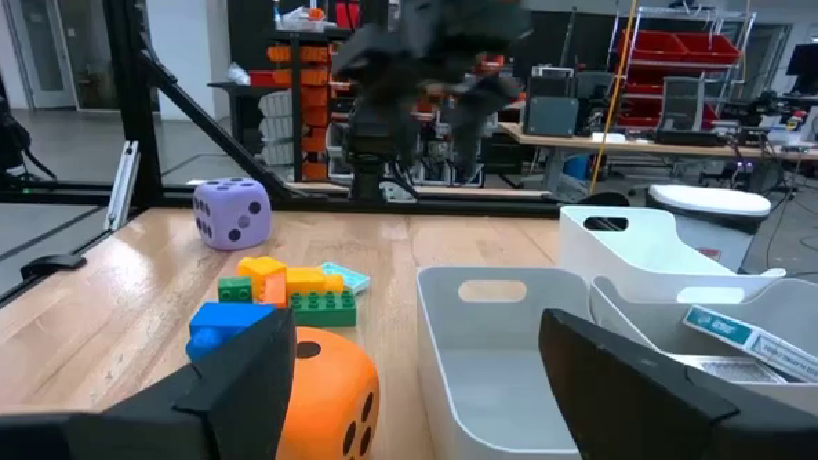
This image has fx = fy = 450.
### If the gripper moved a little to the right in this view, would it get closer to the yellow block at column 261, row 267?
no

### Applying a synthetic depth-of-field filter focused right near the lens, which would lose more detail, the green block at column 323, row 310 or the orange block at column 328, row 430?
the green block

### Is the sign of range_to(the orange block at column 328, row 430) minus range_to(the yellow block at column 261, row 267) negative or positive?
negative

